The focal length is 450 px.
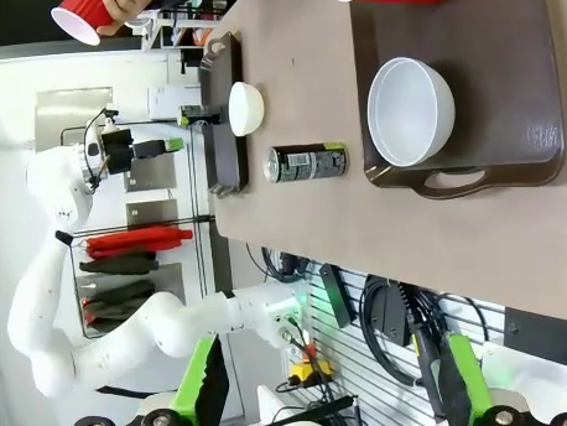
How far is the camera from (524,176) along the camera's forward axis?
0.357m

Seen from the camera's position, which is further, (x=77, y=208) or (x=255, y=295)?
(x=255, y=295)

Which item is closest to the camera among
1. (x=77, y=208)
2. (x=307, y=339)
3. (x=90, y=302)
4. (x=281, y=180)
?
(x=281, y=180)

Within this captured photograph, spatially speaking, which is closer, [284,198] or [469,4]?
[469,4]

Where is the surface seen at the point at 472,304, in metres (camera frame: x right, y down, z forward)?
(0.288, 0.139, 0.637)

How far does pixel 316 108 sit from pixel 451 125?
0.325 metres

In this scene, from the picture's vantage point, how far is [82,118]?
4.103 meters

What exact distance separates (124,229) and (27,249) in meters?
1.032

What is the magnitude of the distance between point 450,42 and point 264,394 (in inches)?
48.43

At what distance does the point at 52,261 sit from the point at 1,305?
3.862 metres

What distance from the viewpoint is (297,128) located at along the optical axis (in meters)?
0.782

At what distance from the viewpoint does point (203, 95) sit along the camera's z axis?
4.131 feet

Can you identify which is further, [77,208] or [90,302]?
[90,302]

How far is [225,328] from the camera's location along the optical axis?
44.99 inches

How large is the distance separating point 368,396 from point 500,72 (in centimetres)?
78.2

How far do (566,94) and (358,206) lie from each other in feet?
1.165

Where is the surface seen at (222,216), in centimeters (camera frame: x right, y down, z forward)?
(-17.4, 0.8, 126.6)

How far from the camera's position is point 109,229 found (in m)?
4.328

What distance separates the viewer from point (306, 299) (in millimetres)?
1137

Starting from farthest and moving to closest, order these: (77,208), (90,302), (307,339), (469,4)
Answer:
(90,302)
(307,339)
(77,208)
(469,4)

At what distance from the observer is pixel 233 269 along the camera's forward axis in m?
4.575

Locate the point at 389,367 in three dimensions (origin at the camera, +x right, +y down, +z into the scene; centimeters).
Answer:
(20.4, 30.2, 82.8)

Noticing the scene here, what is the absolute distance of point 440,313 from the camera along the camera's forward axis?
0.702 m
